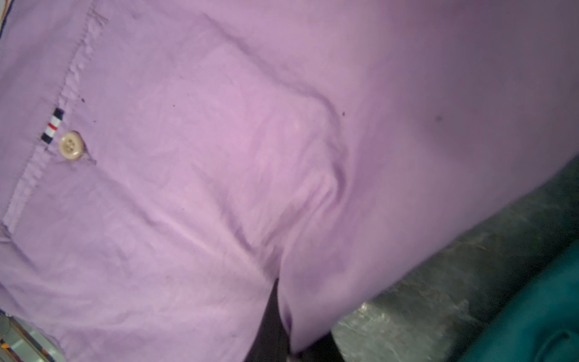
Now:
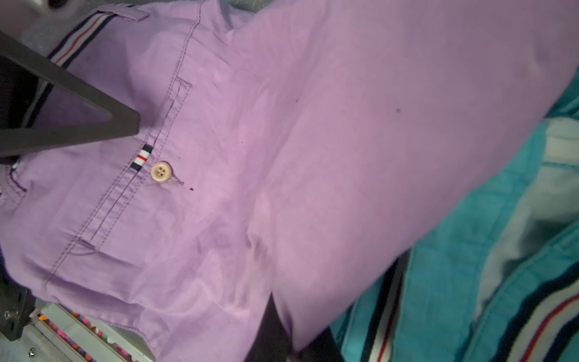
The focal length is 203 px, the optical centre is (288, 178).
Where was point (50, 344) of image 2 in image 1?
out of view
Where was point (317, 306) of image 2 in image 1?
moved
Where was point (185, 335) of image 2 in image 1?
out of view
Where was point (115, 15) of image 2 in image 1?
out of view
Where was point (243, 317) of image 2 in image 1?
out of view
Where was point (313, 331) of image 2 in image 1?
on the gripper
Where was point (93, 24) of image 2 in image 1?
out of view
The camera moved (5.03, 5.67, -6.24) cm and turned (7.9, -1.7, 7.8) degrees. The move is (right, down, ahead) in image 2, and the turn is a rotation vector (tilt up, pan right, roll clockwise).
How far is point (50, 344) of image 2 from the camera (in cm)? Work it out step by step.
In image 1: out of view, so can't triangulate
Depth ≈ 22.4 cm
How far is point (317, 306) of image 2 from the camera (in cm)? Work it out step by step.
In image 1: it moved, so can't triangulate
Depth ≈ 7.5 cm
